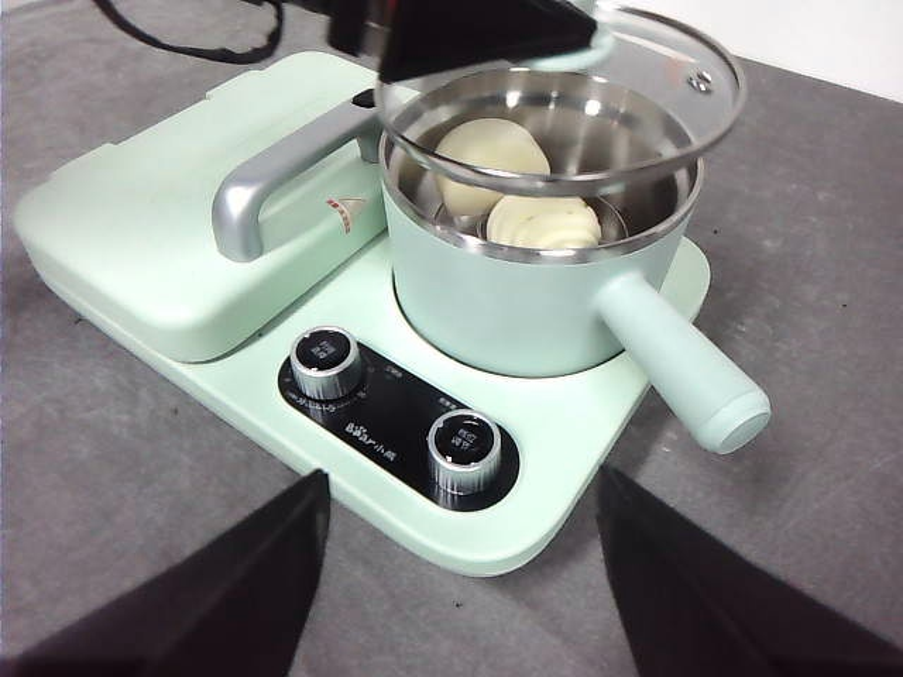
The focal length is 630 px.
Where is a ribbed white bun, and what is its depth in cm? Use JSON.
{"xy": [548, 223], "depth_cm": 30.5}
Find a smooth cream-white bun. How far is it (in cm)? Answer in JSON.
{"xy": [491, 151], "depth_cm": 33.6}
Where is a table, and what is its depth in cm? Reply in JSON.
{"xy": [113, 467], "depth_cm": 34.9}
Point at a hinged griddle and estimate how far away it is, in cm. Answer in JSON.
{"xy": [170, 226], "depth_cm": 34.8}
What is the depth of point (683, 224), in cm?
29.1
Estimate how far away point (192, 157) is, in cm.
39.4
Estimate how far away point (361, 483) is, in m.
0.28
